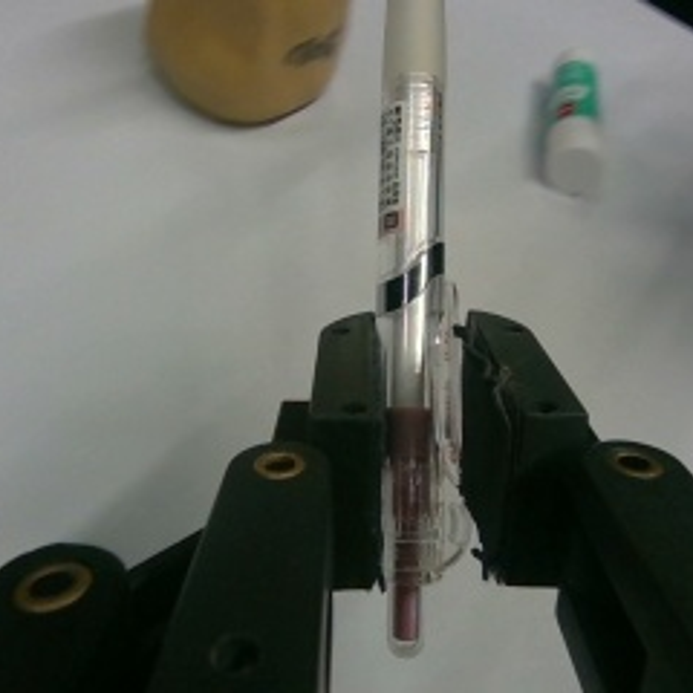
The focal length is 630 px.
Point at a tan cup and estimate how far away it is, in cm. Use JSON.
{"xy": [243, 53], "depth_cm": 23.4}
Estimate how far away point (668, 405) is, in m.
0.234
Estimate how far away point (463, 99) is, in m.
0.320
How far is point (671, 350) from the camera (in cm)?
25.1
